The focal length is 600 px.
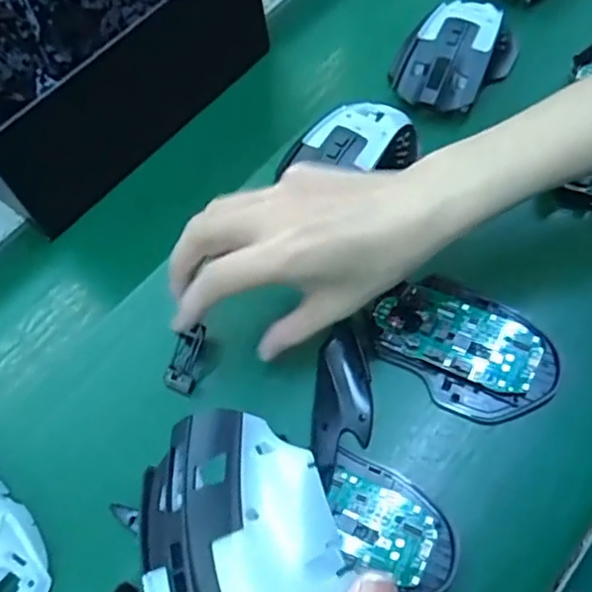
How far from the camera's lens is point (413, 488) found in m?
0.31

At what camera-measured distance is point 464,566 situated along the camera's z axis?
295mm

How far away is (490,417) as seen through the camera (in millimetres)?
333

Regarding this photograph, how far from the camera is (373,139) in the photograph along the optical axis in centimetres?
39.8

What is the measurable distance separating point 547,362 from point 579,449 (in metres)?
0.05

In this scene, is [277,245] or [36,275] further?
[36,275]

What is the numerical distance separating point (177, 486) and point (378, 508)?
0.490ft

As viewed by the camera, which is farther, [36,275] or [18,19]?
[18,19]

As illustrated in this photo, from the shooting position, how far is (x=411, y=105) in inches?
17.38

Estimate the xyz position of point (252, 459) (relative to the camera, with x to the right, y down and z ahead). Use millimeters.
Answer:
(-14, 53, 189)

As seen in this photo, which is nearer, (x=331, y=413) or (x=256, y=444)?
(x=256, y=444)

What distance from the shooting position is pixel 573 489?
314mm

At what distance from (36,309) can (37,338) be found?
21 mm

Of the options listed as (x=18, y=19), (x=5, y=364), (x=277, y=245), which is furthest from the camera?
(x=18, y=19)

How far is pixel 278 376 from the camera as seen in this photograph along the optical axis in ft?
1.17

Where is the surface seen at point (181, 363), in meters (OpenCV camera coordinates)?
(-0.068, 0.041, 0.360)

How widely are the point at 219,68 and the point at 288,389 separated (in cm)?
24.6

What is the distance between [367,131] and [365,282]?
0.462ft

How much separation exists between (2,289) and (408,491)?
0.29m

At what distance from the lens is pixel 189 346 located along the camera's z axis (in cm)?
36.2

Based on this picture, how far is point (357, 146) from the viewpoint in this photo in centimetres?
39.5

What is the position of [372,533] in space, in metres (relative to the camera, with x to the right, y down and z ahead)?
(0.040, 0.123, 0.298)

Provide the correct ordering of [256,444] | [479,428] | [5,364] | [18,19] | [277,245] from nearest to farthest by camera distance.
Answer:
[256,444]
[277,245]
[479,428]
[5,364]
[18,19]
